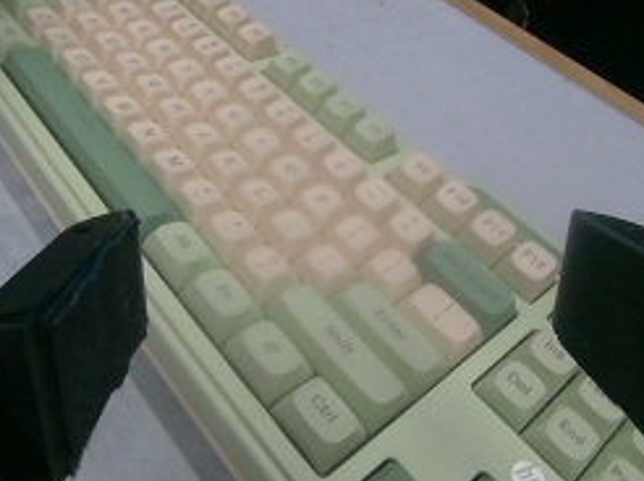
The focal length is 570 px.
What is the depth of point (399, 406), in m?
0.165
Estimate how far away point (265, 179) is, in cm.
22.2
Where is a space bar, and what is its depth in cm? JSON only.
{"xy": [124, 184], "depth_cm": 19.9}
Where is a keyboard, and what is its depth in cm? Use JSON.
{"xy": [396, 406], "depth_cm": 16.4}
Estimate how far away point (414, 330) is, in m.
0.181
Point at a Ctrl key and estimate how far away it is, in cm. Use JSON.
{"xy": [312, 414], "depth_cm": 15.4}
